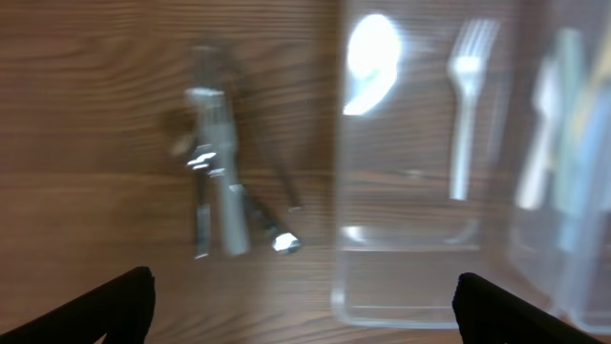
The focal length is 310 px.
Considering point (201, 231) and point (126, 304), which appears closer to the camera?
point (126, 304)

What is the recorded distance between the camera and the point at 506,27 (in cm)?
28.7

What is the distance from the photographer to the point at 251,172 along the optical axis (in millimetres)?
308

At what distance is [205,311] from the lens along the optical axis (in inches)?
13.44

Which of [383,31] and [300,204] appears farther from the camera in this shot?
[300,204]

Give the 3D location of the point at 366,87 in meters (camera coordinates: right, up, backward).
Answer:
(0.057, 0.081, -0.295)

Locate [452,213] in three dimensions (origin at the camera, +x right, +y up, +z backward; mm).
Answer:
(156, -44, -331)

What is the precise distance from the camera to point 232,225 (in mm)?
316

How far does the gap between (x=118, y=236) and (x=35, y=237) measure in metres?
0.08

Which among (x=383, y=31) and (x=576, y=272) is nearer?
(x=383, y=31)

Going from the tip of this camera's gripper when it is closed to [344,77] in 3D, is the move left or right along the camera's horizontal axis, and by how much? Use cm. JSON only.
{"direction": "right", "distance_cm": 3.7}

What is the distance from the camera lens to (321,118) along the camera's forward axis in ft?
0.98

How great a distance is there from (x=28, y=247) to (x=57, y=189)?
73 mm

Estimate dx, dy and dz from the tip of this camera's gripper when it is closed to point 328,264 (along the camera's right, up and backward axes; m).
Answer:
(0.026, -0.065, -0.241)

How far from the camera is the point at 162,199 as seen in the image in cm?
30.9

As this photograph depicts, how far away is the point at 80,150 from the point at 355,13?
0.943ft

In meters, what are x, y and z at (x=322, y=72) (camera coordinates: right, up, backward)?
(0.015, 0.094, -0.290)

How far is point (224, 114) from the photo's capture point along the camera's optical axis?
0.29m

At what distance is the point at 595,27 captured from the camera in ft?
0.95

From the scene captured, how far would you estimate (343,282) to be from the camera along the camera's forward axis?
1.126 ft

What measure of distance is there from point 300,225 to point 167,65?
0.20m

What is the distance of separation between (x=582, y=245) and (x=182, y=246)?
0.44 metres

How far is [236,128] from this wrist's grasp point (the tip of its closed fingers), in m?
0.23

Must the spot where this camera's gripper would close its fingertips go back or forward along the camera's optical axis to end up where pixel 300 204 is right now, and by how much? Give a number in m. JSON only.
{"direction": "forward", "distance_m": 0.223}

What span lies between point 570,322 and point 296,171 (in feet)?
1.25

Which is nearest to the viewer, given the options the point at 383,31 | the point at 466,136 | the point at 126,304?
the point at 126,304

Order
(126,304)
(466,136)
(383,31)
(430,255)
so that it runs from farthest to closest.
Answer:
(430,255)
(466,136)
(383,31)
(126,304)
